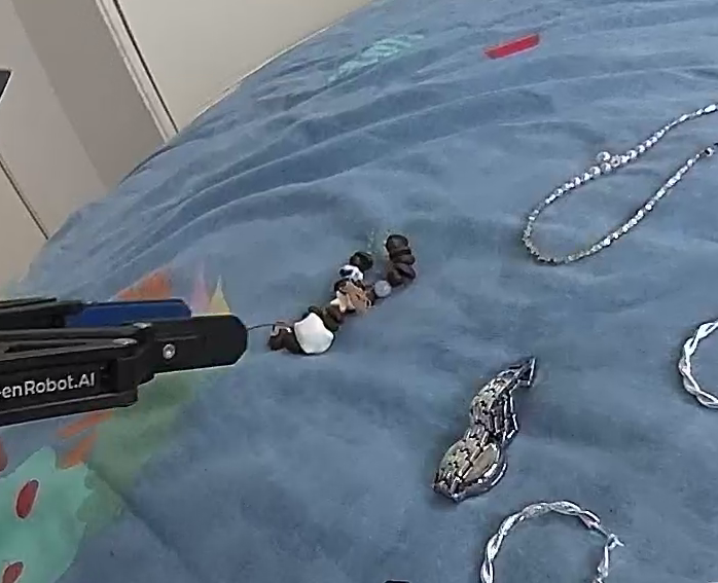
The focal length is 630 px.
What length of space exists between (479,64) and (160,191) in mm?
310

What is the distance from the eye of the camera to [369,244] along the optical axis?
0.320 m

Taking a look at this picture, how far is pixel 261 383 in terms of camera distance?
28.1 cm

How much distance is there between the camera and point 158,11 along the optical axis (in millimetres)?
1105

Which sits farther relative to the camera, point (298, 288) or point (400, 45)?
point (400, 45)

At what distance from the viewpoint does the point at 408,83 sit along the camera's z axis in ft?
1.599

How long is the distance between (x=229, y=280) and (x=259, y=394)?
107 mm

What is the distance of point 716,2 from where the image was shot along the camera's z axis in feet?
1.469

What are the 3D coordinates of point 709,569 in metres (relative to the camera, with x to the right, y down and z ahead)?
(0.089, 0.071, 0.135)

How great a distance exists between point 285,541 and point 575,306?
0.137 metres

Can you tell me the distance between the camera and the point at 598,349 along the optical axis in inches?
8.25

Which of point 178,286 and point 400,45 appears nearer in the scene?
point 178,286

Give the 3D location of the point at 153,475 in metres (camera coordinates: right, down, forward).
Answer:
(-0.098, 0.077, 0.273)

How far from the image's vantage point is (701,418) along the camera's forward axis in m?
0.169

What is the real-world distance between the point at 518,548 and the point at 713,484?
0.060 meters

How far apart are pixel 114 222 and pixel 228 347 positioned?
0.434 m

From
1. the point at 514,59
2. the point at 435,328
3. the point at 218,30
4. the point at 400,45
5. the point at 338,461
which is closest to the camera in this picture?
the point at 338,461

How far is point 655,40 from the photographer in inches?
16.02

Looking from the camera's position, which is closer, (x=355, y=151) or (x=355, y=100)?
(x=355, y=151)

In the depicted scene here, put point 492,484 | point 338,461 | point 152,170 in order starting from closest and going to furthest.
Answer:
point 492,484, point 338,461, point 152,170

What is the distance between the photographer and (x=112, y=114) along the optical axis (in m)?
1.289

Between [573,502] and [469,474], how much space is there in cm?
3.7

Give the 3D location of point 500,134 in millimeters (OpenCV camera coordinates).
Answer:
(77, -93, 358)
